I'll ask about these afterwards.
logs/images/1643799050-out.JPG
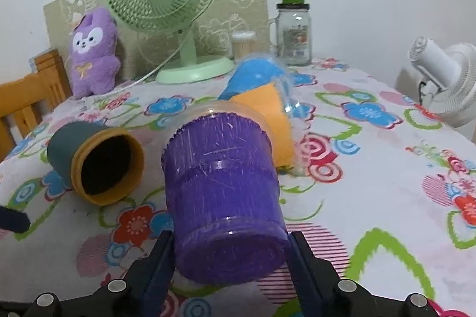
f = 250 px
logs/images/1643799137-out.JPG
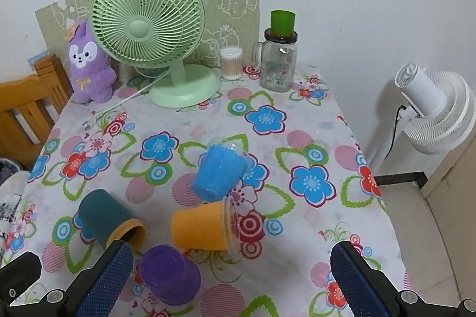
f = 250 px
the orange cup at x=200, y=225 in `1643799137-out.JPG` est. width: 6cm
